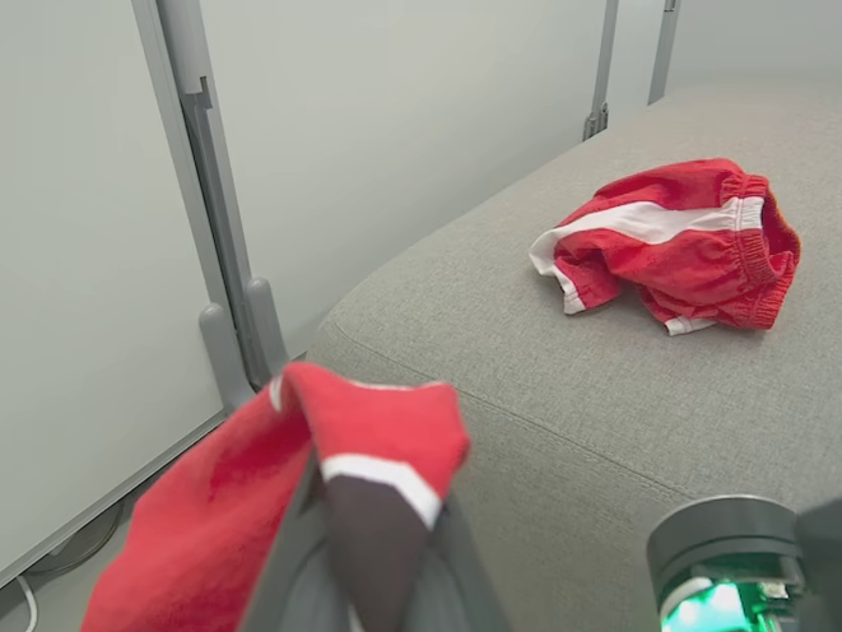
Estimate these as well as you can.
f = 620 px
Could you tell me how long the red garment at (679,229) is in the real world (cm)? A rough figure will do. 21 cm
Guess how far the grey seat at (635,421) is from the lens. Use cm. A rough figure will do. 42 cm
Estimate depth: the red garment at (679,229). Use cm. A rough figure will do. 45 cm
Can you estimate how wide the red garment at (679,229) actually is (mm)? 126 mm
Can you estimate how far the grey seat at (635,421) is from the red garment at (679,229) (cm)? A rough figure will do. 15 cm
